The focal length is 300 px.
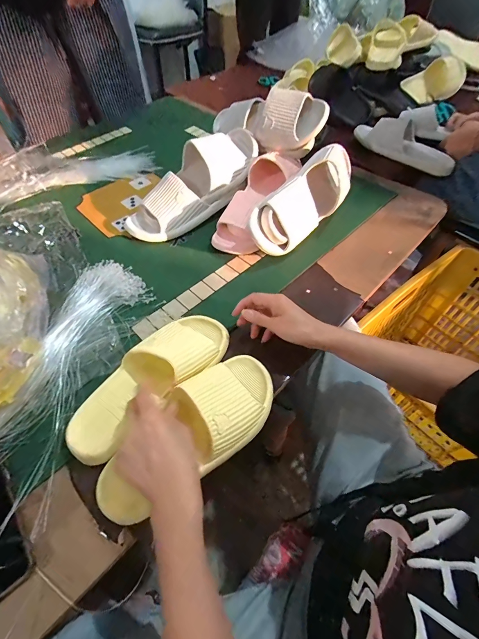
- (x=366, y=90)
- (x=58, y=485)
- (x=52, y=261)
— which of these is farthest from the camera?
(x=366, y=90)

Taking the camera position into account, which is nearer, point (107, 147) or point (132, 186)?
point (132, 186)

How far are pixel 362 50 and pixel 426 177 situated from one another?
42.3 cm

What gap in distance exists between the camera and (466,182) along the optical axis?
0.737m

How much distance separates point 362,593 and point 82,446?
32.9 centimetres

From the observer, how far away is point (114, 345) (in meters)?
0.474

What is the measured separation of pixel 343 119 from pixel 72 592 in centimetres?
114.5

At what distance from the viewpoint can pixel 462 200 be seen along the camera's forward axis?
753mm

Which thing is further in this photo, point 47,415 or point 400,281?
point 400,281

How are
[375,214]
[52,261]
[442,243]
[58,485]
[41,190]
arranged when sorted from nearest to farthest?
[58,485]
[52,261]
[375,214]
[41,190]
[442,243]

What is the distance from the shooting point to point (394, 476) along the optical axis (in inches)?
17.46

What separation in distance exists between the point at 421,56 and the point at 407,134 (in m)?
0.521

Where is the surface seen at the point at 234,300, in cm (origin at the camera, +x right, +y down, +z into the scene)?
(-0.9, -3.4, 55.4)

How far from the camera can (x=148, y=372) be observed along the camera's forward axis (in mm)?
439

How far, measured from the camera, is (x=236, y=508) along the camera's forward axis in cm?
79.0

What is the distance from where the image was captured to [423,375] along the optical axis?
0.411 meters

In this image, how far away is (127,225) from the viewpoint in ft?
2.098

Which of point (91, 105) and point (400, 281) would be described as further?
point (400, 281)

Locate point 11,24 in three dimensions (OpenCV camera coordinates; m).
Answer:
(-0.574, -0.742, 0.759)

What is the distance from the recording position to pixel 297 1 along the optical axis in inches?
48.81

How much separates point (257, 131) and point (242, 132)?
3.6cm

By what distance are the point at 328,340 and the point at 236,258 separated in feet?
0.871

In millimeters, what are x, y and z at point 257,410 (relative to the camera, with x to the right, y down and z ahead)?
(23, 117, 389)
